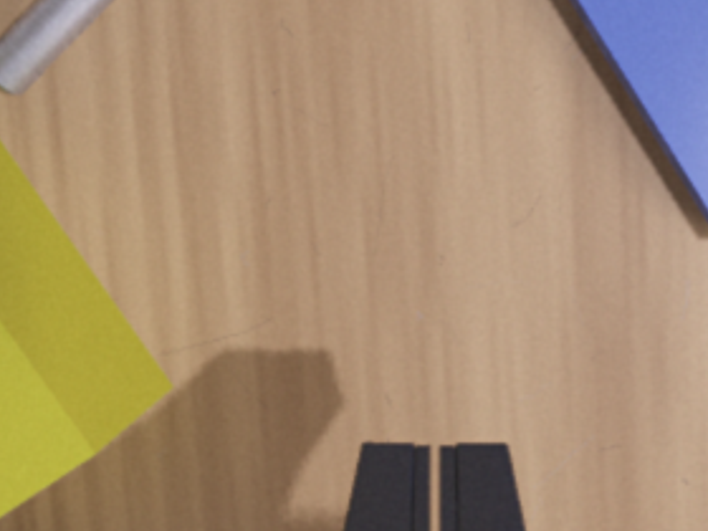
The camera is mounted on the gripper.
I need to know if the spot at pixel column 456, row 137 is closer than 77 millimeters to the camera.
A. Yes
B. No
B
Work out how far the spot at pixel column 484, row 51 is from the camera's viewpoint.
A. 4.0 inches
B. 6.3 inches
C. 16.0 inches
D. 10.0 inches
B
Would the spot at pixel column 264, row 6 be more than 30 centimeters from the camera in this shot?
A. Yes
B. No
B
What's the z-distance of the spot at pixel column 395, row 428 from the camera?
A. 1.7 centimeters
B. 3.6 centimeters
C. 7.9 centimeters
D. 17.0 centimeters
D
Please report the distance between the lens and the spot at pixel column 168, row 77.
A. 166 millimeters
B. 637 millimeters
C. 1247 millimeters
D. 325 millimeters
A
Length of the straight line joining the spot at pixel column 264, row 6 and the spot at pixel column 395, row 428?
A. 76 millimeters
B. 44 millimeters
A
